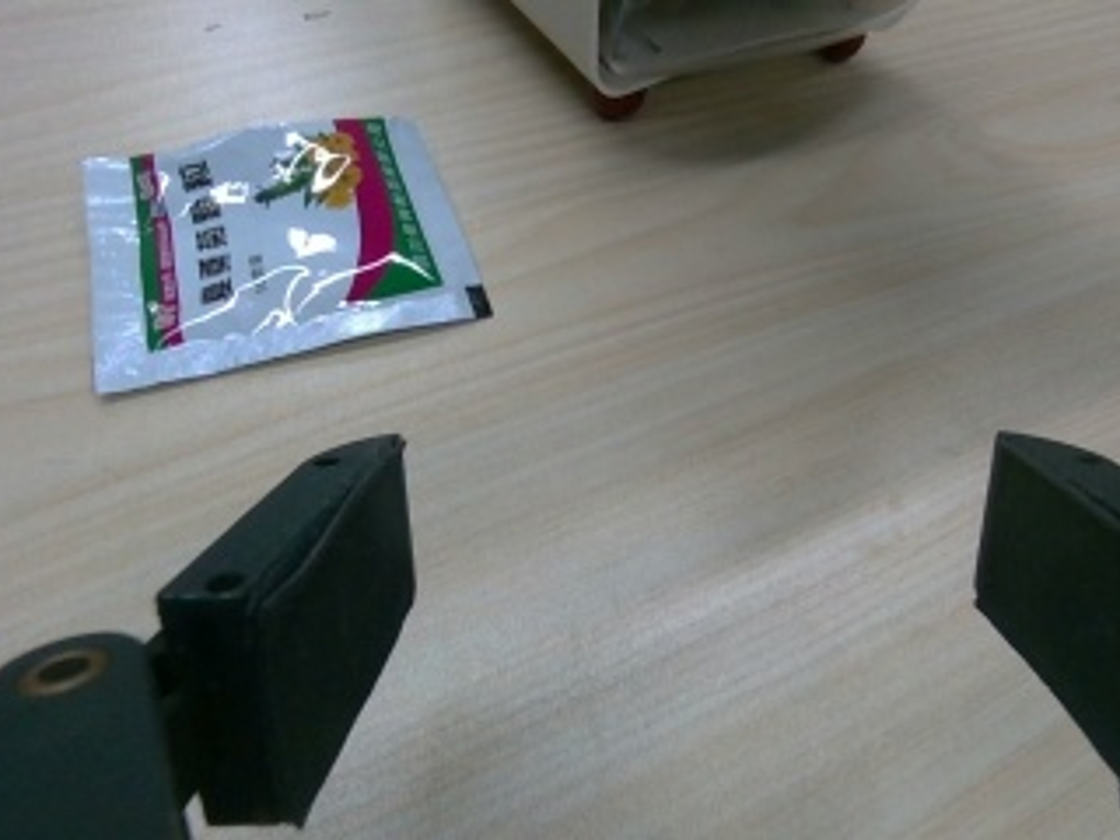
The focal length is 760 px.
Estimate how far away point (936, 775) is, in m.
0.129
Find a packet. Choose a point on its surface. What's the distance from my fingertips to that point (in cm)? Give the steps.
Where the fingertips would meet: at (702, 470), depth ≈ 11.4 cm
Packet: at (278, 246), depth ≈ 17.7 cm
Ahead = object depth - fingertip depth = 17.7 - 11.4 = 6.3 cm
Right of the fingertips ≈ -9.4 cm
Down from the fingertips ≈ -4.8 cm
Total distance = √(ahead² + right² + down²) = √(6.3² + (-9.4)² + (-4.8)²) = 12.3 cm
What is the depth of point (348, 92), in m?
0.230
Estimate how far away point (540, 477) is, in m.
0.156
